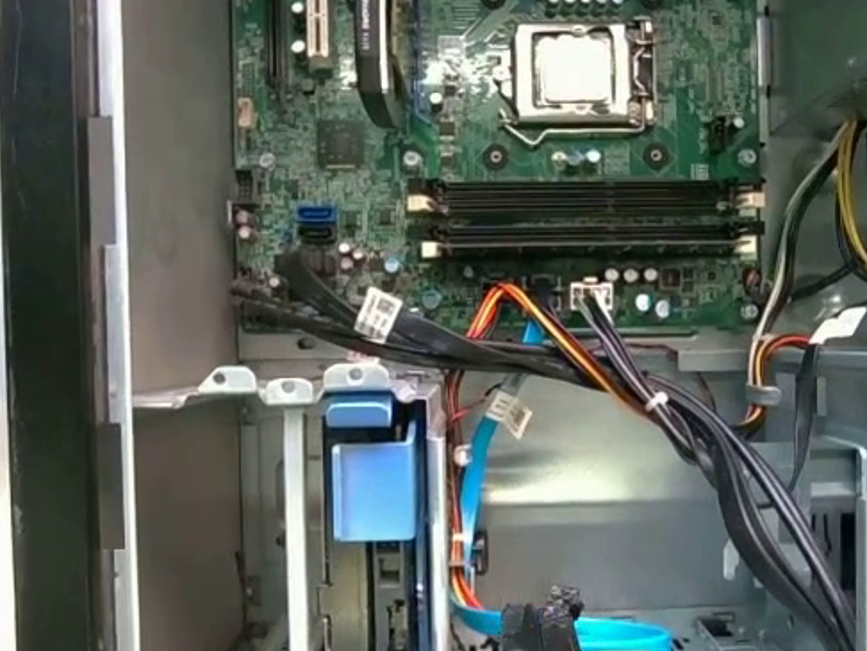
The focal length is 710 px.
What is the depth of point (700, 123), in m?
0.332
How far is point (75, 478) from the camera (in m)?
0.169
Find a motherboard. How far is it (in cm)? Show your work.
Pixel: (478, 104)
Endpoints: (236, 127), (759, 127)
Span in the image = 759 − 236 = 523 px
True span ≈ 24.4 cm
Depth = focal length × true span ÷ span in the image = 710 × 24.4 ÷ 523 = 33.1 cm
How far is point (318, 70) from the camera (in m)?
0.325
